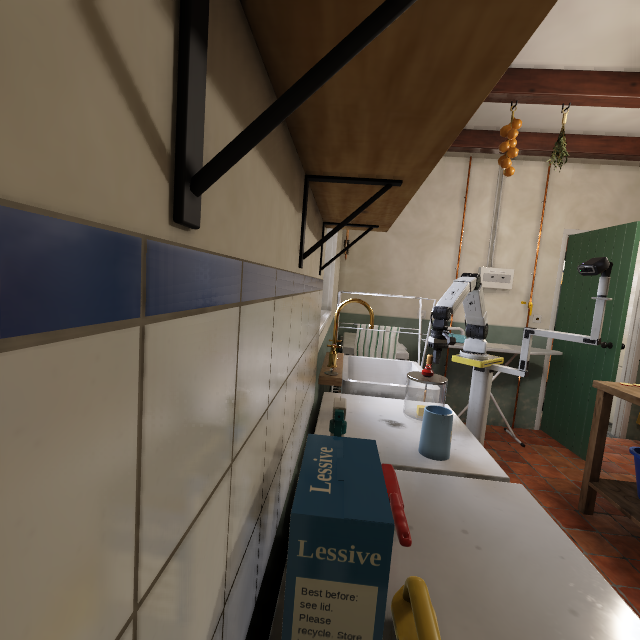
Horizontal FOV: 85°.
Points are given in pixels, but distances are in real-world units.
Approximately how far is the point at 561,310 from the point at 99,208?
4.116 m

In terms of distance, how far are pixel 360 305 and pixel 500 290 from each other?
1407 mm

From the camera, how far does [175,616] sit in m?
0.229

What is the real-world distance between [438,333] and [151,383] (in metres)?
1.275

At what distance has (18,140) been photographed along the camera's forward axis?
0.323ft

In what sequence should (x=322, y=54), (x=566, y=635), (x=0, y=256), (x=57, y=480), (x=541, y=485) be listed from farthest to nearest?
(x=541, y=485)
(x=566, y=635)
(x=322, y=54)
(x=57, y=480)
(x=0, y=256)

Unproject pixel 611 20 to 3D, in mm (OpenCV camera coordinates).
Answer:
(1370, -1407, 1635)

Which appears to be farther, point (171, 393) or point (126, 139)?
point (171, 393)

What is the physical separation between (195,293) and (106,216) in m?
0.084

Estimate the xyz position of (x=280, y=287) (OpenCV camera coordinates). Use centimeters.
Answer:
(-5.6, -4.6, 49.2)

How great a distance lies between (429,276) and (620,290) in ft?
4.926

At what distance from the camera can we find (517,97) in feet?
6.811

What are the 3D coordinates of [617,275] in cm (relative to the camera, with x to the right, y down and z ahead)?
(237.8, -35.6, 278.2)

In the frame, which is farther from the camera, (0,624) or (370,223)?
(370,223)

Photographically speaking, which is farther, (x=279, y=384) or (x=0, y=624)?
(x=279, y=384)

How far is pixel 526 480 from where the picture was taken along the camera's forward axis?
8.481 ft

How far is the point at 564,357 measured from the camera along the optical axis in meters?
3.329

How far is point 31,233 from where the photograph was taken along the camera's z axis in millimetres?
103

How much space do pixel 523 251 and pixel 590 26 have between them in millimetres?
2043

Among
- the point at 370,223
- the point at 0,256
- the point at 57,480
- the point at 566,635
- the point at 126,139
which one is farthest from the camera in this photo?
the point at 370,223

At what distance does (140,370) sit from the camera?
0.544 feet

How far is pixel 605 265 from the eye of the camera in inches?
52.32

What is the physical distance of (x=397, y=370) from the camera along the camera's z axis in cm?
214.6
